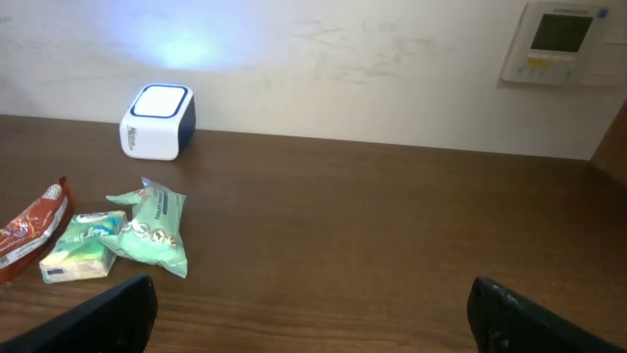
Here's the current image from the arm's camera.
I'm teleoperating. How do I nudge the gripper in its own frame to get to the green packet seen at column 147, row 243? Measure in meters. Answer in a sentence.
In the end effector's frame, the offset from the fingertips to the green packet seen at column 147, row 243 is 0.154 m to the left, 0.110 m down and 0.170 m forward.
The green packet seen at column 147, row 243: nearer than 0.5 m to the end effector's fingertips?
yes
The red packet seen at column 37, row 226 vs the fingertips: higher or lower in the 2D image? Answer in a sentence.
The red packet seen at column 37, row 226 is higher in the 2D image.
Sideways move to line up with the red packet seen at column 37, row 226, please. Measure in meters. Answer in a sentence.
To line the gripper up with the red packet seen at column 37, row 226, it needs to move 0.273 m to the left.
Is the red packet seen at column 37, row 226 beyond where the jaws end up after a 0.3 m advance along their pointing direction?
no
